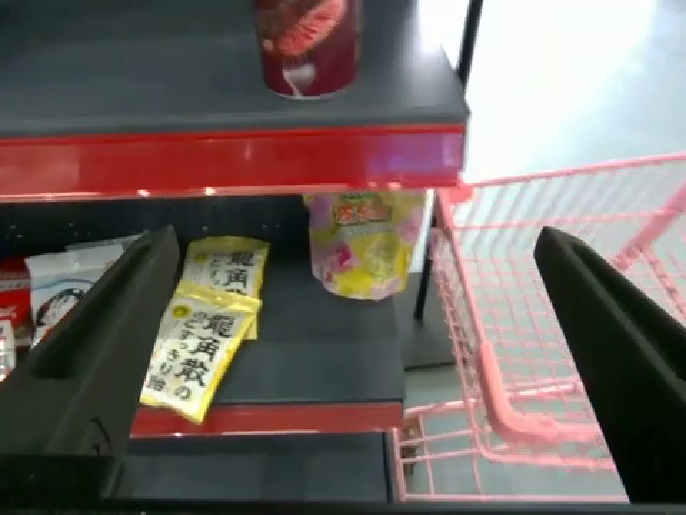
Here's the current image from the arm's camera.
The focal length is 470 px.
depth from camera for the spot at (x=73, y=219)
(1) 75 cm (2) 39 cm
-> 1
what's the real distance the spot at (x=292, y=30) to the spot at (x=230, y=419)
(1) 24 cm (2) 50 cm (3) 103 cm (4) 12 cm
-> 2
Which of the two, the spot at (x=292, y=30) or the spot at (x=230, y=419), is further from the camera?
(1) the spot at (x=292, y=30) (2) the spot at (x=230, y=419)
-> 2
Camera-to-spot at (x=186, y=222) range?
(1) 138 cm (2) 76 cm
-> 2
